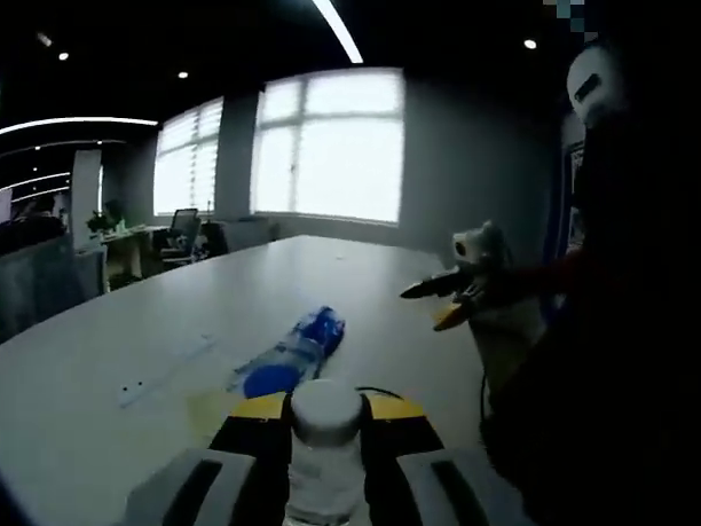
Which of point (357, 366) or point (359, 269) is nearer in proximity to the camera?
point (357, 366)

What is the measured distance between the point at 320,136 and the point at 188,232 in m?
1.836

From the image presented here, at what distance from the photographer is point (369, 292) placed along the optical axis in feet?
2.555

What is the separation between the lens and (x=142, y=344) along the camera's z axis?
37.9 cm

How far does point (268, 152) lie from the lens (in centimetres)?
252.0

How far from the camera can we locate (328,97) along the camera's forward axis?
2.170 meters

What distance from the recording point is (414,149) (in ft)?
6.606

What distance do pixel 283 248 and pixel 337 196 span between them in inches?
48.48

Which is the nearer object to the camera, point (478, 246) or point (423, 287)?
point (478, 246)

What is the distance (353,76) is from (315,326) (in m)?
2.609

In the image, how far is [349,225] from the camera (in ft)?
7.716

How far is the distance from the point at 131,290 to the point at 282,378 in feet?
2.530

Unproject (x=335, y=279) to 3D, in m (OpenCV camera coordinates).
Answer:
(-0.057, 0.058, 0.882)

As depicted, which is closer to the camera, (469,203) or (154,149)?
(469,203)

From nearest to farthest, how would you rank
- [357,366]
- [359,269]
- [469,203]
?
[357,366]
[359,269]
[469,203]

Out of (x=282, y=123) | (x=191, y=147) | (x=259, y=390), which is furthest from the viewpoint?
(x=191, y=147)

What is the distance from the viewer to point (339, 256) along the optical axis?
1.212 m

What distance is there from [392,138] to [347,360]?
2.196m

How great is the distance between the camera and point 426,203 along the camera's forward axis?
6.840 feet

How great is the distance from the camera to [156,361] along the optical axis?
34.3 centimetres

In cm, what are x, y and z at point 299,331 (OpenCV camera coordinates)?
(-10.8, 14.5, 49.2)

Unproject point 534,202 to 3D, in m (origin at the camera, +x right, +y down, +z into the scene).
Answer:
(1.710, -0.597, 1.728)

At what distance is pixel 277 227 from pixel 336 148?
1076 millimetres
